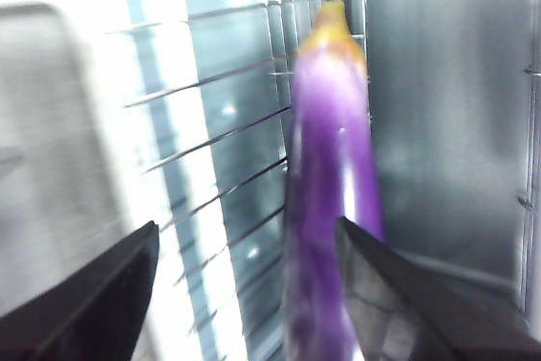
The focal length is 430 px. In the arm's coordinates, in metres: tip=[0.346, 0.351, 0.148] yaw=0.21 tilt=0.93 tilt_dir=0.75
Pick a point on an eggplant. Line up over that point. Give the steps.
Eggplant: at (330, 190)
Spot straight below the gripper: (58, 201)
Gap right in the picture ≈ 0.061 m
Gap up in the picture ≈ 0.008 m
Picture right, in the arm's axes = (cos(yaw), sin(yaw)) = (cos(0.21), sin(0.21)) = (0.978, 0.208)
Picture up, in the arm's axes = (-sin(yaw), cos(yaw)) = (-0.208, 0.978)
Move = gap right × picture right + gap up × picture up = 0.061 × (0.978, 0.208) + 0.008 × (-0.208, 0.978) = (0.058, 0.021) m
Target = tip + move = (0.346, 0.351) + (0.058, 0.021) = (0.404, 0.372) m
Length of the move = √(0.058² + 0.021²) = 0.062 m
Lined up already (within 0.02 m)? 0.062 ≥ 0.02, so no
